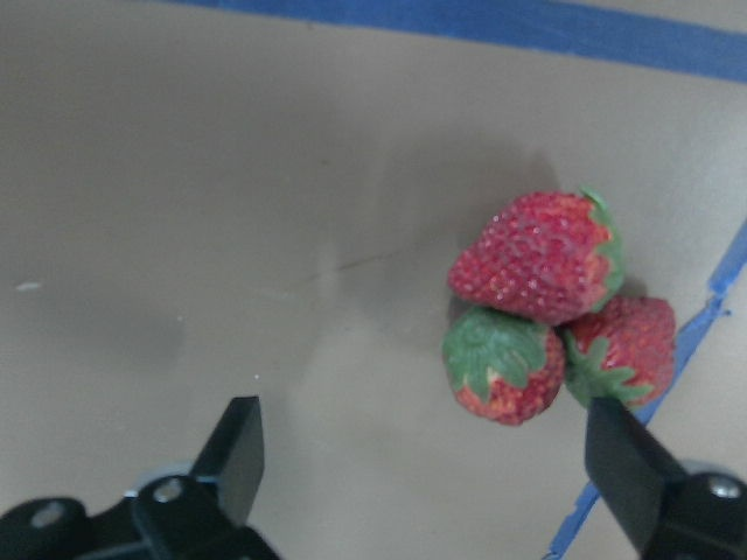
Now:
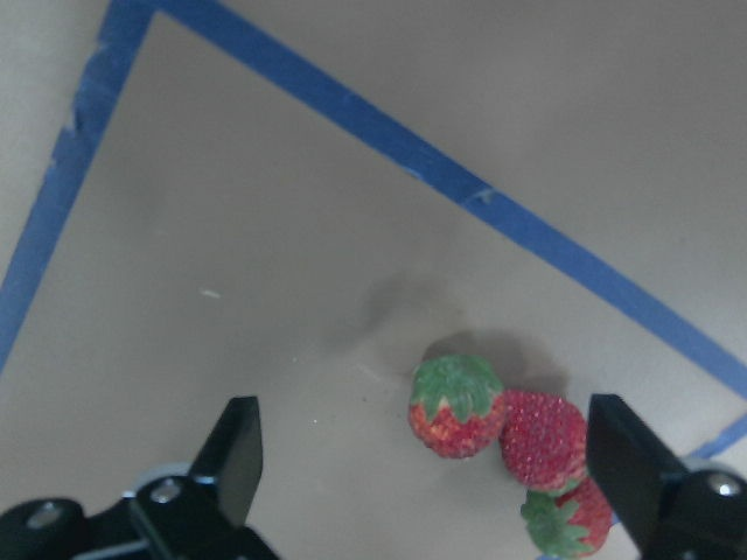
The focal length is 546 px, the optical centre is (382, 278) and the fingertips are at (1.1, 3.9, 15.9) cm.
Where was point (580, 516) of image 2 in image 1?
[616, 355]
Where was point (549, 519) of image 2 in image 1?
[580, 372]
